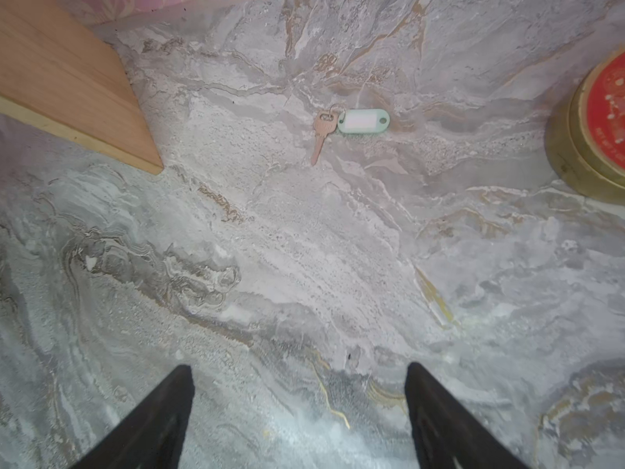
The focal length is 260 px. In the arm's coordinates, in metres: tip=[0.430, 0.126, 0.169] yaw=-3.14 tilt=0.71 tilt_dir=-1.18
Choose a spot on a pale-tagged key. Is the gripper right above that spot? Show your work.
Pale-tagged key: pixel (326, 121)
Going straight down, the gripper lands at: (345, 318)
Error right in the image ≈ -0.011 m
Error up in the image ≈ 0.180 m
Image right, in the arm's axes = (cos(yaw), sin(yaw)) = (cos(-3.14), sin(-3.14)) = (-1.000, -0.002)
Image up, in the arm's axes = (-sin(yaw), cos(yaw)) = (0.002, -1.000)
Move = error right × image right + error up × image up = -0.011 × (-1.000, -0.002) + 0.180 × (0.002, -1.000) = (0.011, -0.180) m
New position = tip + move = (0.430, 0.126) + (0.011, -0.180) = (0.441, -0.054) m
Distance to move = √(0.011² + (-0.180)²) = 0.180 m
Lined up (within 0.02 m)? 0.180 ≥ 0.02, so no
